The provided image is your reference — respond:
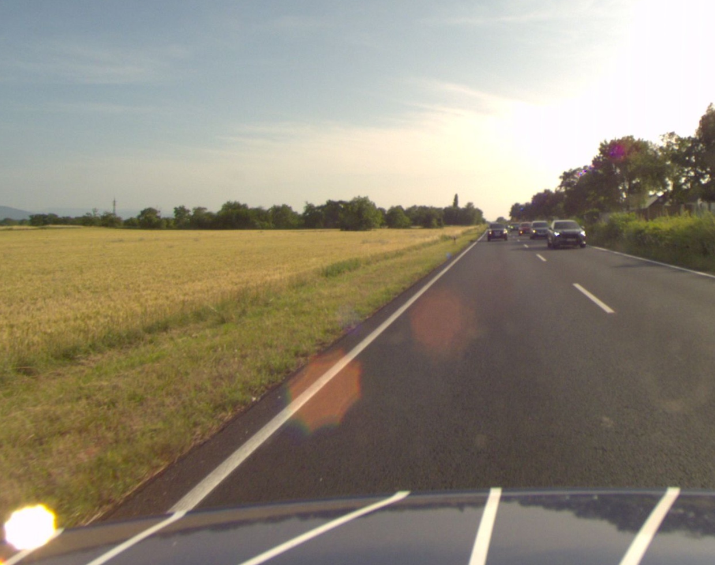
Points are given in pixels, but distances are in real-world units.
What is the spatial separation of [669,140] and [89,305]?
6685 cm

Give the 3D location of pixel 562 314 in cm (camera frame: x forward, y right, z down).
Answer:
(875, 364, 60)

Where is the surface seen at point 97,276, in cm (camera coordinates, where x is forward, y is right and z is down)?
(2369, -934, -43)

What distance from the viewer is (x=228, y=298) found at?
52.1ft

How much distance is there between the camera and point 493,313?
9384 millimetres

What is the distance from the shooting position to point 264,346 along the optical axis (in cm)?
817

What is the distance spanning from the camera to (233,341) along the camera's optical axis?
30.2 feet

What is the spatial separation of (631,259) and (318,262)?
1420cm

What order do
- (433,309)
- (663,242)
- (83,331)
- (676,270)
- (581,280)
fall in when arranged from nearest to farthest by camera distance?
(433,309), (83,331), (581,280), (676,270), (663,242)

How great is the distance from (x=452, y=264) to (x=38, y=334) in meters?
13.1

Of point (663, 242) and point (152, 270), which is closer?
point (663, 242)

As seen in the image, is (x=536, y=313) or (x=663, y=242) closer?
(x=536, y=313)

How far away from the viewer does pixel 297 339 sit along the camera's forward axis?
8.51 m

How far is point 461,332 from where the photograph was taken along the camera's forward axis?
317 inches

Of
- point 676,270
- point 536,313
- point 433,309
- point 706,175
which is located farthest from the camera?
point 706,175

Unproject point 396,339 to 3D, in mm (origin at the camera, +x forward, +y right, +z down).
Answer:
(7938, 682, 831)

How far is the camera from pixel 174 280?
66.5 feet

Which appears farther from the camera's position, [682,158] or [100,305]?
[682,158]

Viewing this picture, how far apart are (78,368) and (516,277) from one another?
10217 millimetres

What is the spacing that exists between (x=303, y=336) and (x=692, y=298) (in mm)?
7529

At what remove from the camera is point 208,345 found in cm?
933

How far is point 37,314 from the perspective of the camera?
1373 centimetres

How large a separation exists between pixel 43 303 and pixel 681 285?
15.7m
